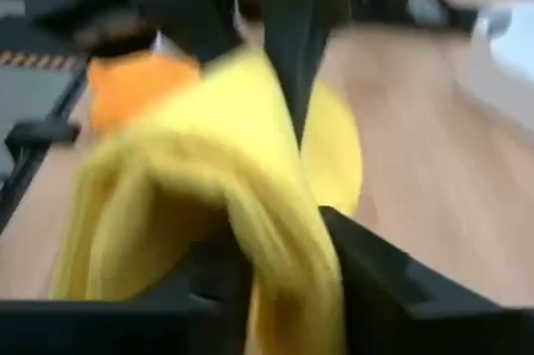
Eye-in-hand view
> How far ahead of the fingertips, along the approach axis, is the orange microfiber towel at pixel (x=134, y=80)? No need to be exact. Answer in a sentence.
In the gripper's forward direction, the gap from the tips to the orange microfiber towel at pixel (x=134, y=80) measures 22 cm.
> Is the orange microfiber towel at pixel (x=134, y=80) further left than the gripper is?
Yep.
